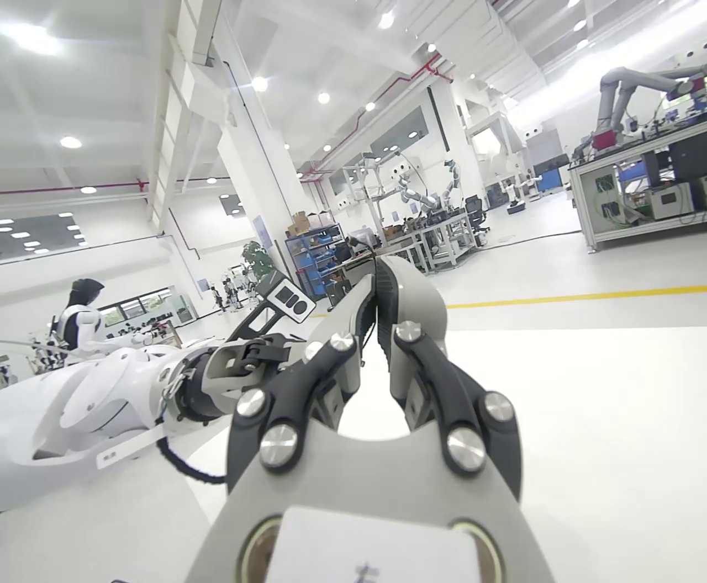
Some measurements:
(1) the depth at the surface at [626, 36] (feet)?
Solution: Around 15.4 feet.
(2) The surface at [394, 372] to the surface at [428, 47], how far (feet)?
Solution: Around 22.8 feet.
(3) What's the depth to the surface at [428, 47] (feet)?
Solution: Around 16.7 feet.
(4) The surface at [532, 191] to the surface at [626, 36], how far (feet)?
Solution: Around 10.0 feet.
